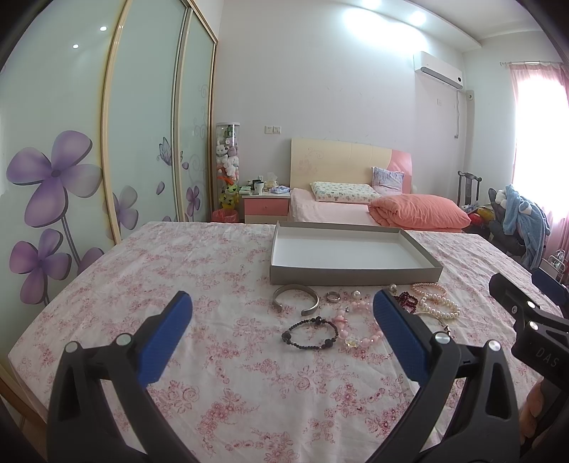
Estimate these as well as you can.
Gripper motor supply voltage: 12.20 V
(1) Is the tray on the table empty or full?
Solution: It is empty.
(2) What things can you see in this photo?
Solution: There is a tray, several pieces of beaded jewellery, a patterned tabletop, a bed with pillows, a bedside cabinet, a wardrobe with purple flowers, an air conditioner, a curtained window and black gripper parts.
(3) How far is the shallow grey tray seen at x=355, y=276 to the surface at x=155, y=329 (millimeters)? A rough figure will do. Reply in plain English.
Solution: Somewhere around 315 mm.
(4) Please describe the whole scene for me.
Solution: A patterned pink and white tabletop fills the foreground, with a tray and several loose pieces of jewellery on it and black gripper fingers at the edges of the view. Behind it is a bright bedroom with a bed, a wardrobe decorated with purple flowers, and an air conditioner on the wall. A window with a pale curtain lets in light on the right.
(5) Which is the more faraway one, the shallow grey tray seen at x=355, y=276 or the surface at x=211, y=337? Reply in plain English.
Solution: The shallow grey tray seen at x=355, y=276 is the more distant one.
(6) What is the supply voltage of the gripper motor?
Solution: 12.20 V
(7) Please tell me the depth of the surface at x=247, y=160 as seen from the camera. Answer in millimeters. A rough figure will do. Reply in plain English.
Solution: Maybe 2298 mm.
